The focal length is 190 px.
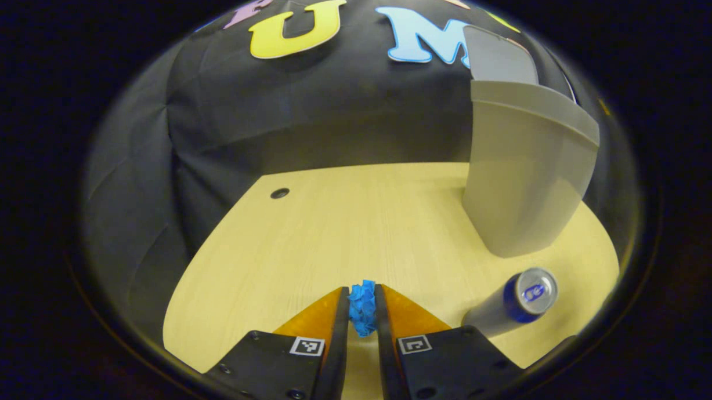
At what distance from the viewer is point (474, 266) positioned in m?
0.24

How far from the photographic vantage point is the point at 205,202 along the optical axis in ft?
2.34

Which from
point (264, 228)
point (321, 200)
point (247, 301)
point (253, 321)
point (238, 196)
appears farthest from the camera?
point (238, 196)

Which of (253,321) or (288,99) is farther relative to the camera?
(288,99)

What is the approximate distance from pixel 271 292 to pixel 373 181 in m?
0.40

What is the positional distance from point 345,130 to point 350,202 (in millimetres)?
267

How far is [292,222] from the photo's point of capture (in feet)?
1.29

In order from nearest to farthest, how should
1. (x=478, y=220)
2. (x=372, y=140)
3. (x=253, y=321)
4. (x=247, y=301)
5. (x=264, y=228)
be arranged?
(x=253, y=321) < (x=247, y=301) < (x=478, y=220) < (x=264, y=228) < (x=372, y=140)

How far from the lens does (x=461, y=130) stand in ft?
1.61

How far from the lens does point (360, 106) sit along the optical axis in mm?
484

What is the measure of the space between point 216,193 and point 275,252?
2.078 feet

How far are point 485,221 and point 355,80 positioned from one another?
1.717ft

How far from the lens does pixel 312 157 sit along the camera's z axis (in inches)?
23.27

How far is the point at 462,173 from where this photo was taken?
1.708 ft

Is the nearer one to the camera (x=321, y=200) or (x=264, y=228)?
(x=264, y=228)

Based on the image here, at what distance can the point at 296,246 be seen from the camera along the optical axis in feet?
1.08

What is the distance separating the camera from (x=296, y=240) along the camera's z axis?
0.34 m

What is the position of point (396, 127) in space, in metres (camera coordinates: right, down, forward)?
(0.121, -0.250, 0.517)

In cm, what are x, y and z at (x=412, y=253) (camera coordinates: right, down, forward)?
(9.5, 10.1, 28.7)

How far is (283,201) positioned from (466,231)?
0.45m

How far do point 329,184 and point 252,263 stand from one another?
318mm

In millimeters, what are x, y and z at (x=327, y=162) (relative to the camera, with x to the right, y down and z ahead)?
(-94, -141, 599)

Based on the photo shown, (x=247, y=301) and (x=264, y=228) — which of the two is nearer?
(x=247, y=301)
